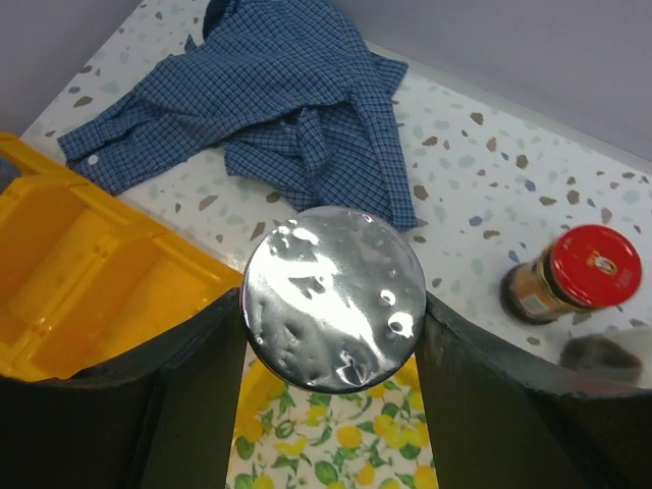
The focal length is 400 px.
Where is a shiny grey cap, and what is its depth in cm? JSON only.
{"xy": [333, 297], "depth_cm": 11.7}
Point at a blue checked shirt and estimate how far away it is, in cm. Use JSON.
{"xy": [283, 84], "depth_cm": 45.4}
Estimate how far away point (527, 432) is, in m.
0.057
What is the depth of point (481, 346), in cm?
8.9
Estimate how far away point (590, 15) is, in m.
0.386
